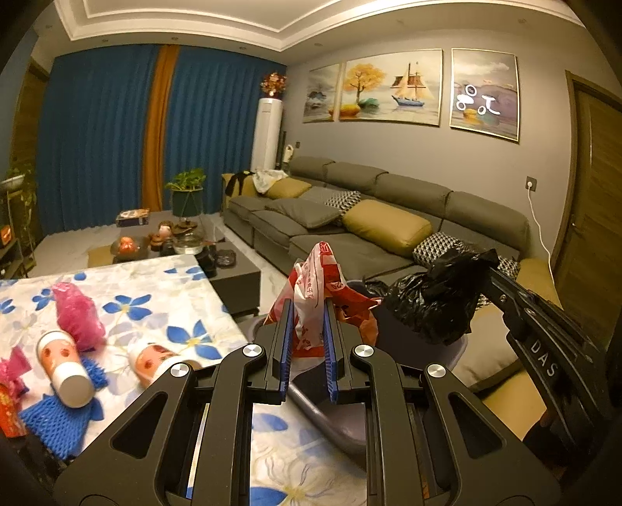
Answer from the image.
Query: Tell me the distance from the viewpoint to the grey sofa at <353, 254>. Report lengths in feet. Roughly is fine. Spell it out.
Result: Five feet
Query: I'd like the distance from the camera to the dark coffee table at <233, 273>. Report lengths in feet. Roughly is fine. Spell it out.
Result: Three feet
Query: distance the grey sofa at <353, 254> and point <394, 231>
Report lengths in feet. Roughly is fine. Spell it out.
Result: One foot
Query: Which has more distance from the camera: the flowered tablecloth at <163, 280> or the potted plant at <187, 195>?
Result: The potted plant
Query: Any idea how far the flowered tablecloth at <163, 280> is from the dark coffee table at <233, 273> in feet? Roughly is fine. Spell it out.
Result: Two feet
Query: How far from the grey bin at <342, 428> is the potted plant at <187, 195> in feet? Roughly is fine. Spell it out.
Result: Four feet
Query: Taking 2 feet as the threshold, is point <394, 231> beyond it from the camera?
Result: Yes
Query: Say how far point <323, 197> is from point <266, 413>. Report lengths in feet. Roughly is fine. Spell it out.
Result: Six feet
